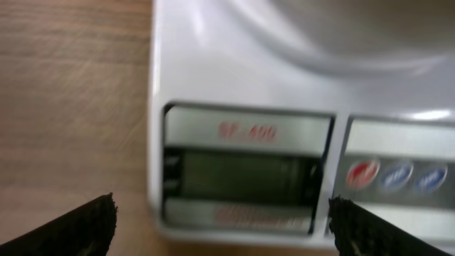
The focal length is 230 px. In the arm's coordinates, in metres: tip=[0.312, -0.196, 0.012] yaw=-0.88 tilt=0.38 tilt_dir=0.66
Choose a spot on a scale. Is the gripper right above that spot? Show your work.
Scale: at (302, 109)
Going straight down, the gripper lands at: (225, 206)
Offset right in the picture ≈ 0.029 m
Offset up in the picture ≈ 0.042 m
Picture right, in the arm's axes = (cos(yaw), sin(yaw)) = (cos(-0.88), sin(-0.88)) = (0.637, -0.771)
Picture up, in the arm's axes = (-sin(yaw), cos(yaw)) = (0.771, 0.637)
Move = offset right × picture right + offset up × picture up = 0.029 × (0.637, -0.771) + 0.042 × (0.771, 0.637) = (0.051, 0.004) m
New position = tip + move = (0.312, -0.196) + (0.051, 0.004) = (0.363, -0.192) m
Length of the move = √(0.051² + 0.004²) = 0.051 m
Lined up (within 0.02 m)? 0.051 ≥ 0.02, so no
